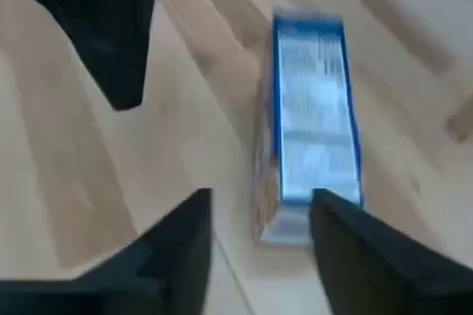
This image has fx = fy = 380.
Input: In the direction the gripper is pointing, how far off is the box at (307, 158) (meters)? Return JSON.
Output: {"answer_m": 0.067}
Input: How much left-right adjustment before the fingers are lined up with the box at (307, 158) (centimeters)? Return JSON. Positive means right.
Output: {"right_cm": 2.6}
